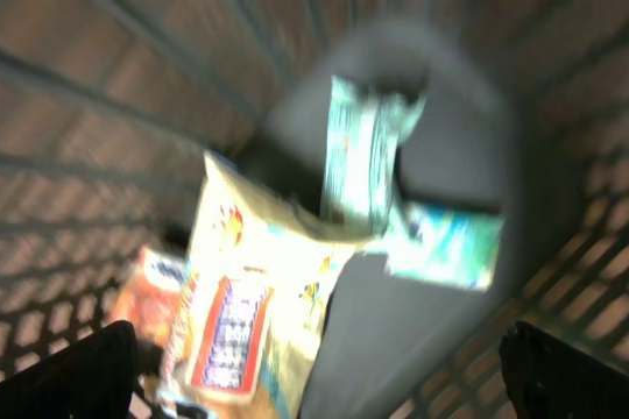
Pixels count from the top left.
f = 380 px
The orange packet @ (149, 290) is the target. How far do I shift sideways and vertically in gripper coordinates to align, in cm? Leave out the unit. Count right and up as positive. [-13.3, -12.0]
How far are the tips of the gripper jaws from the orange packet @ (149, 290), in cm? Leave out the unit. 25.0
